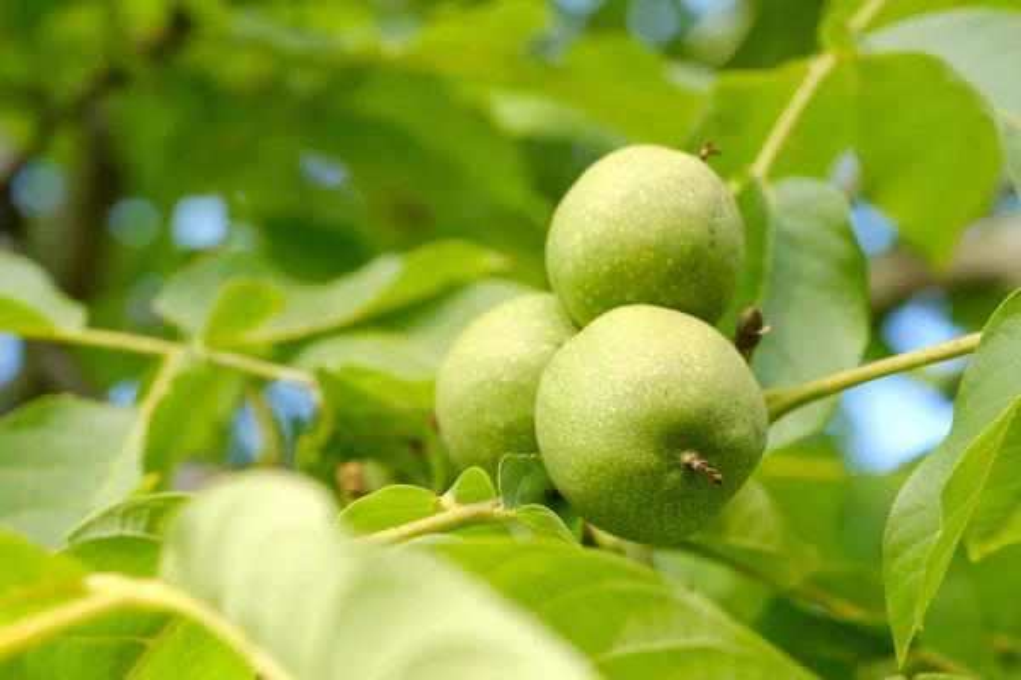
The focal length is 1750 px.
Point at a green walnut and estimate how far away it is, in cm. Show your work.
Location: (649, 422)
Opposite edges: (630, 306), (667, 544)
Apparent span = √((667 - 630)² + (544 - 306)²) = 241 px
Real span ≈ 4.3 cm
Depth = focal length · real span / apparent span = 1750 · 4.3 / 241 = 31.2 cm
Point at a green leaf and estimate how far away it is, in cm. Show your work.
Location: (315, 300)
Opposite edges: (159, 310), (502, 266)
Apparent span = √((502 - 159)² + (310 - 266)²) = 346 px
Real span ≈ 8.4 cm
Depth = focal length · real span / apparent span = 1750 · 8.4 / 346 = 42.5 cm
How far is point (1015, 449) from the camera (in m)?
0.314
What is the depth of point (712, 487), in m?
0.311
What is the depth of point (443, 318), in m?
0.426
